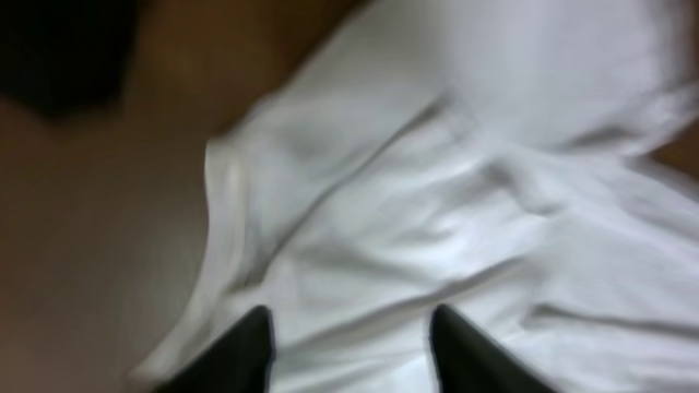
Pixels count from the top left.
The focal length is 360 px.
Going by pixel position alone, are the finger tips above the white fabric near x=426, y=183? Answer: no
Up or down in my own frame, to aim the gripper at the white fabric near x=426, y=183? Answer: down
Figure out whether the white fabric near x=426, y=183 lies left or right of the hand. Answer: right
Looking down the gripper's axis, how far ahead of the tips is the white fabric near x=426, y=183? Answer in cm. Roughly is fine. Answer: 14
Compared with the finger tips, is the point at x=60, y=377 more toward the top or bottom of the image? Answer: bottom
